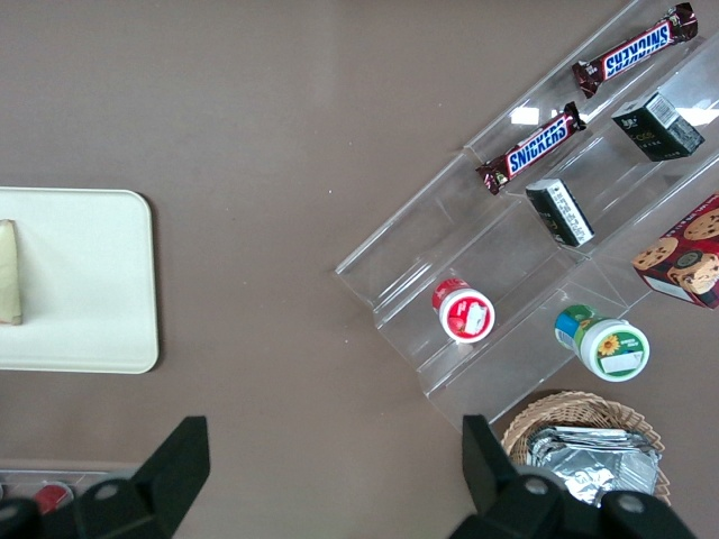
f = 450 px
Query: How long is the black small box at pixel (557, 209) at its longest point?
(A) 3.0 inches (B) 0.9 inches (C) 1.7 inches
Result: A
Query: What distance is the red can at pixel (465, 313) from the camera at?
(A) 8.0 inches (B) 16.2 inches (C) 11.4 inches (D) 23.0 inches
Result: B
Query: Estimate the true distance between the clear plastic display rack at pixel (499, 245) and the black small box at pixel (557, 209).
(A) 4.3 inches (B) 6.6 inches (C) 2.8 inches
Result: B
